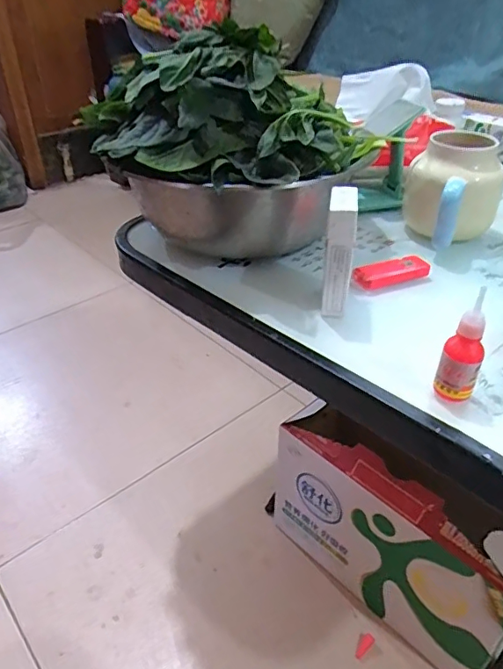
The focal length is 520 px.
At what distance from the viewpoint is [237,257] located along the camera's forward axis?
0.536 meters

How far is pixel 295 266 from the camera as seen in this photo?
53.8 cm

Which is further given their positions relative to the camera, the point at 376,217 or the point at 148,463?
the point at 148,463

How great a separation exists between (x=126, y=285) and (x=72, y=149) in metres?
1.044

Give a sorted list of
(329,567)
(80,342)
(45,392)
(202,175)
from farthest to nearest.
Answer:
(80,342)
(45,392)
(329,567)
(202,175)

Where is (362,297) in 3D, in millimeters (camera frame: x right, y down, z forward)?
(103, -35, 478)

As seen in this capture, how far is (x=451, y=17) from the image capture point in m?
1.518

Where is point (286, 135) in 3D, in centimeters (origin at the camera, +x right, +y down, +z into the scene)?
(2.9, -16.5, 42.7)

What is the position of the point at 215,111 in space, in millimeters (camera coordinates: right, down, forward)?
(-31, -194, 448)

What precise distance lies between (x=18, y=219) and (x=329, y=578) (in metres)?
1.636

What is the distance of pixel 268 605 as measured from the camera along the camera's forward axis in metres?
0.699

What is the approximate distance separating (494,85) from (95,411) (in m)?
1.350

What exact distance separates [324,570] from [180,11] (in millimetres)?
1999

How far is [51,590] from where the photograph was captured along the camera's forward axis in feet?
2.432

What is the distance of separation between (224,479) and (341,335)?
53.9 centimetres

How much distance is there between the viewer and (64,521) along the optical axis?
833 millimetres

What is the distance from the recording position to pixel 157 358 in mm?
1195

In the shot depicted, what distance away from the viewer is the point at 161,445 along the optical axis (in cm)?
96.5

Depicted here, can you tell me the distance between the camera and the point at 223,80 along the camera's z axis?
1.480 feet

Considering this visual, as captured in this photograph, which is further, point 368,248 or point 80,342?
point 80,342

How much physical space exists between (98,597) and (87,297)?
873 millimetres

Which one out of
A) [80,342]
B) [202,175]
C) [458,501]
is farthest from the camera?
[80,342]
